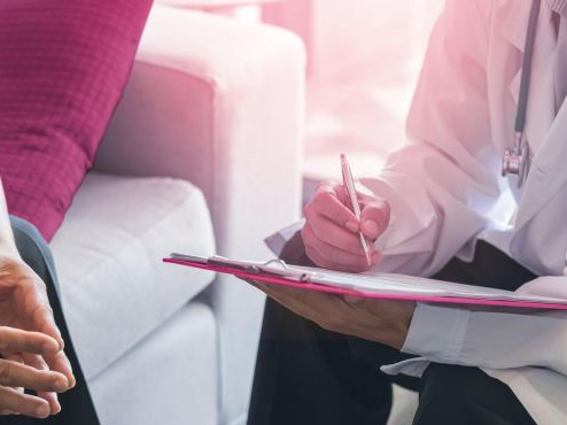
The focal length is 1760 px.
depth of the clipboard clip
1.29 m

